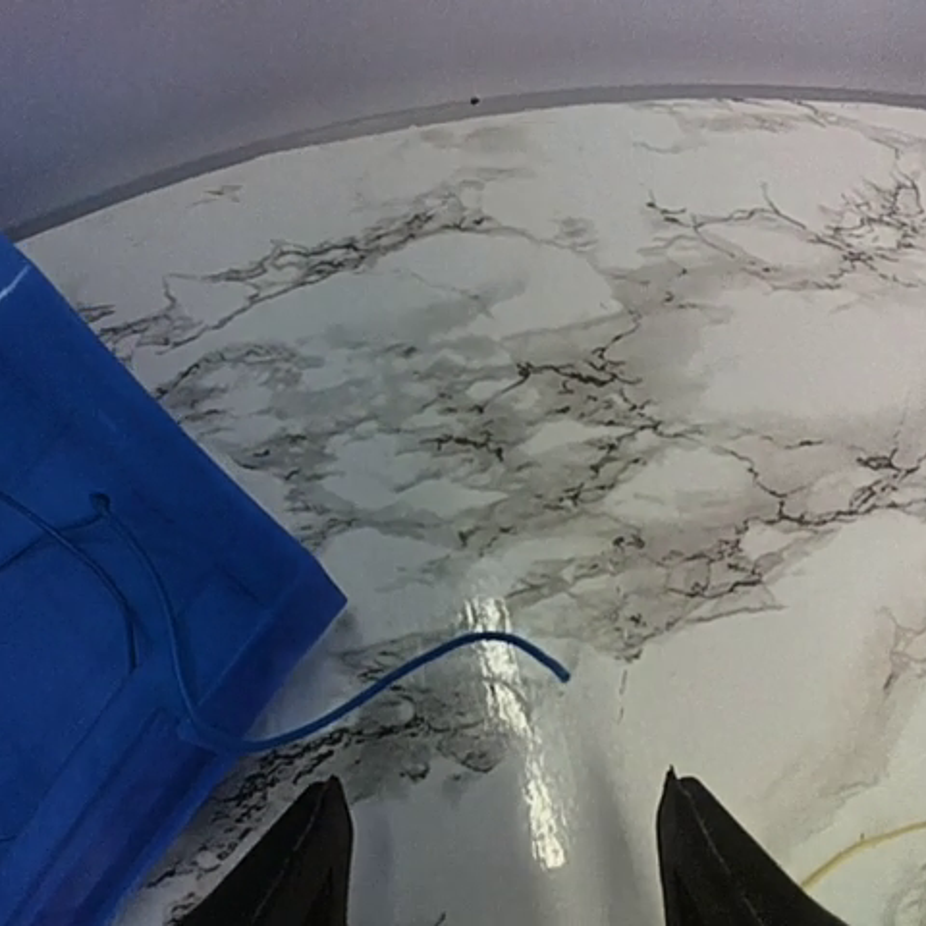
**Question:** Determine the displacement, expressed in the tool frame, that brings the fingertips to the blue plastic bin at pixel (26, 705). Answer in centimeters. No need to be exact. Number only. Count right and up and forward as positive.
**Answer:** [-14, -3, 4]

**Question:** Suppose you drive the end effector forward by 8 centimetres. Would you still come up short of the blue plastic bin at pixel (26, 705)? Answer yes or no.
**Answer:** No

